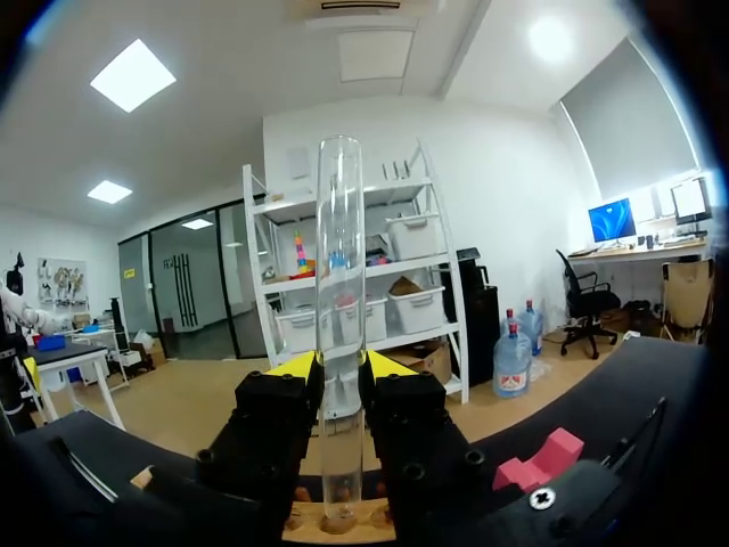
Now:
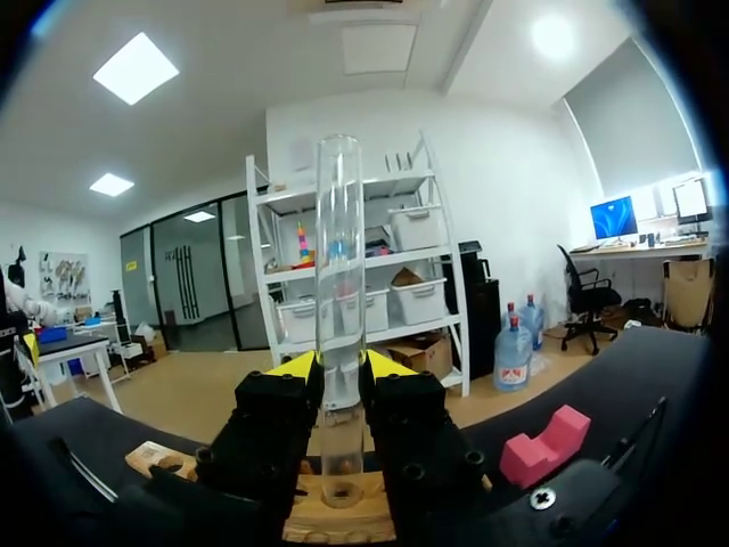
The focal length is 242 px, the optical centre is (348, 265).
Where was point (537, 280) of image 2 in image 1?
[535, 286]
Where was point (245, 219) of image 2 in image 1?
[243, 227]
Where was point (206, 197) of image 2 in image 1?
[204, 205]
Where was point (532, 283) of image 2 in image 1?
[531, 288]
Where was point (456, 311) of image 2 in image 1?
[454, 319]
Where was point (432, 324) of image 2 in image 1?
[430, 332]
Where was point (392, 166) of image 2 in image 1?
[389, 175]
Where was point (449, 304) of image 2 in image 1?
[447, 313]
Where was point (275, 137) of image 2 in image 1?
[272, 145]
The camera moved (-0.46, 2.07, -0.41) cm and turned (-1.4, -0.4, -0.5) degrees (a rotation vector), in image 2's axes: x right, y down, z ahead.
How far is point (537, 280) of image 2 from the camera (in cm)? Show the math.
In image 1: (535, 286)
Lens distortion: too large to triangulate
Depth by eye ≈ 177.7 cm
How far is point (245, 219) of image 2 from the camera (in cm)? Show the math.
In image 1: (243, 227)
Lens distortion: too large to triangulate
Depth by eye ≈ 315.9 cm
